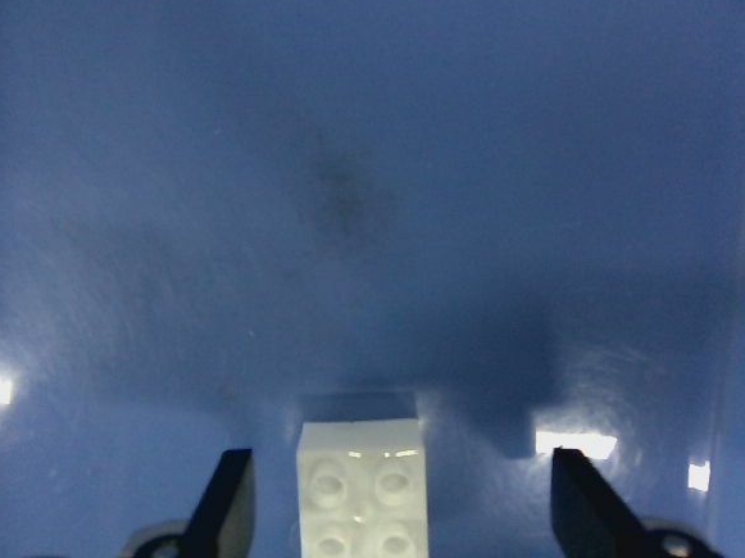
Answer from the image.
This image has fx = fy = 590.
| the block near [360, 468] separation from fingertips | 1.9 centimetres |
